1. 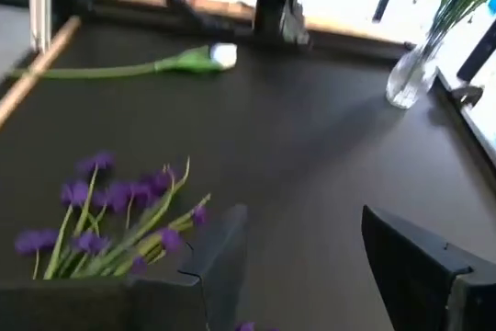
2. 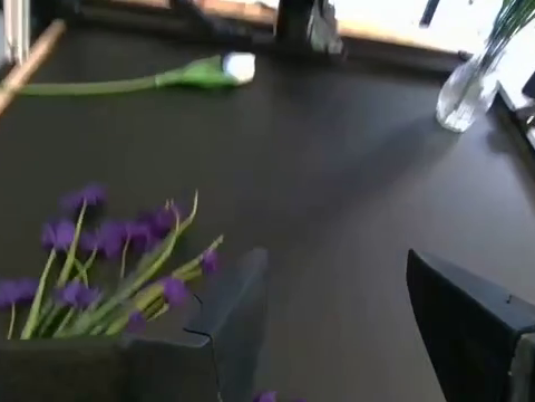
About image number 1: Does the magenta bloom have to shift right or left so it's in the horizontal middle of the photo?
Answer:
right
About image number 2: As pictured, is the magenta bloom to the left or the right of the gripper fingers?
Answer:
left
